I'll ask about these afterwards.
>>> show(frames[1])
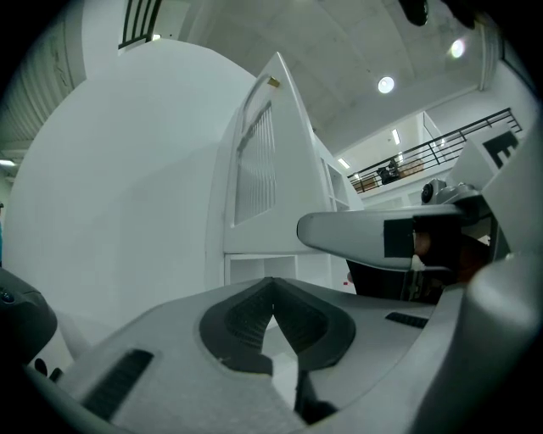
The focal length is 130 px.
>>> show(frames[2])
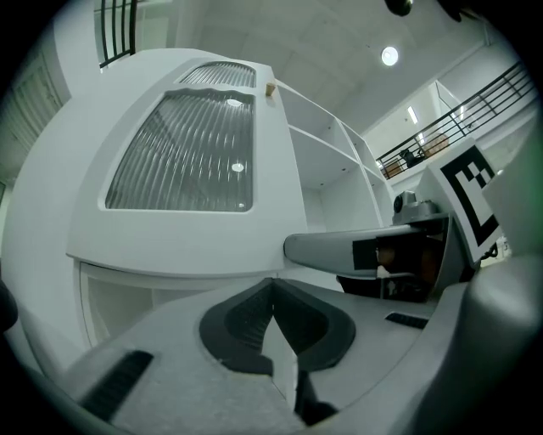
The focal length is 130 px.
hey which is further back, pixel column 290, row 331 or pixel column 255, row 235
pixel column 255, row 235
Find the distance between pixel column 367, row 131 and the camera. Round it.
roughly 3.0 meters
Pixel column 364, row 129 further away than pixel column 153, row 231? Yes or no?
yes
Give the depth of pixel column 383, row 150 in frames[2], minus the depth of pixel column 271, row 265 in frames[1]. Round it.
2.9 meters
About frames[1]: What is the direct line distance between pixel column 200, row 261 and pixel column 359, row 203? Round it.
roughly 2.4 meters
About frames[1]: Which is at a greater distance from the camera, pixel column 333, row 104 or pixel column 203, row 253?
pixel column 333, row 104
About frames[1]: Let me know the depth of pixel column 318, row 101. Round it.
roughly 3.3 meters
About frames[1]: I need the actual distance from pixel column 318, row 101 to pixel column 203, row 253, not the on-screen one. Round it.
roughly 5.2 meters
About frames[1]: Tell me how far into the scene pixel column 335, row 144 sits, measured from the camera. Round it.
roughly 4.1 meters
